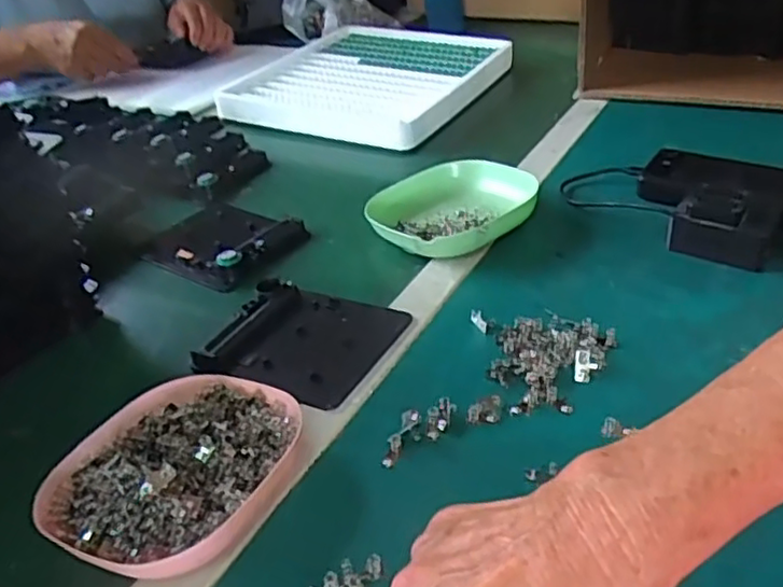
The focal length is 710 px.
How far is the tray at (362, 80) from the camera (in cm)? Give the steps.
Endpoints: (217, 110), (511, 43)
Physical size ≈ 41.2 cm
Size in the image = √((511 - 217)² + (110 - 43)²) = 302 px
Distance from the camera = focal length × physical size / size in the image = 710 × 41.2 / 302 = 96.9 cm
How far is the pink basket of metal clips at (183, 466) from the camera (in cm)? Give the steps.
Endpoints: (83, 561), (272, 387)
Physical size ≈ 15.1 cm
Size in the image = √((272 - 83)² + (561 - 387)²) = 257 px
Distance from the camera = focal length × physical size / size in the image = 710 × 15.1 / 257 = 41.7 cm
